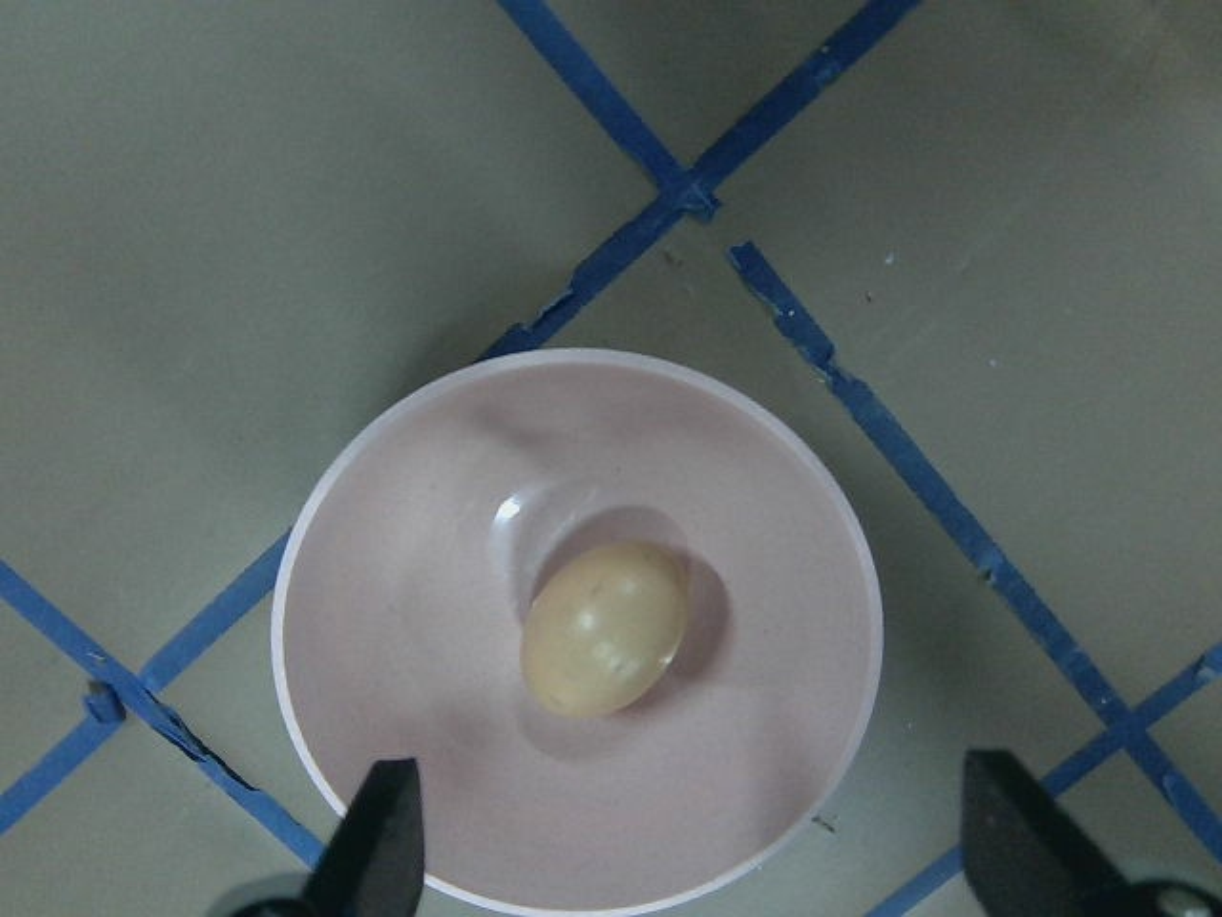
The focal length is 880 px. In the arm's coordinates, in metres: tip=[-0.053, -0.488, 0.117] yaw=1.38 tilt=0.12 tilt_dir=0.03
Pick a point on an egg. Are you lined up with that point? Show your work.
Egg: at (604, 629)
Spot straight below the gripper: (652, 598)
Error right in the picture ≈ -0.014 m
Error up in the picture ≈ -0.008 m
Picture right, in the arm's axes = (cos(yaw), sin(yaw)) = (cos(1.38), sin(1.38)) = (0.190, 0.982)
Picture up, in the arm's axes = (-sin(yaw), cos(yaw)) = (-0.982, 0.190)
Move = error right * picture right + error up * picture up = -0.014 * (0.190, 0.982) + (-0.008) * (-0.982, 0.190) = (0.005, -0.015) m
Goal = tip + move = (-0.053, -0.488) + (0.005, -0.015) = (-0.048, -0.503) m
Distance to move = sqrt(0.005^2 + (-0.015)^2) = 0.016 m
Lined up (within 0.02 m)? 0.016 < 0.02, so yes
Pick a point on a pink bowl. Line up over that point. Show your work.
Pink bowl: at (524, 459)
Spot straight below the gripper: (652, 598)
Error right in the picture ≈ -0.036 m
Error up in the picture ≈ 0.035 m
Picture right, in the arm's axes = (cos(yaw), sin(yaw)) = (cos(1.38), sin(1.38)) = (0.190, 0.982)
Picture up, in the arm's axes = (-sin(yaw), cos(yaw)) = (-0.982, 0.190)
Move = error right * picture right + error up * picture up = -0.036 * (0.190, 0.982) + 0.035 * (-0.982, 0.190) = (-0.041, -0.029) m
Goal = tip + move = (-0.053, -0.488) + (-0.041, -0.029) = (-0.094, -0.517) m
Distance to move = sqrt((-0.041)^2 + (-0.029)^2) = 0.050 m
Lined up to begin with (within 0.02 m)? 0.050 >= 0.02, so no
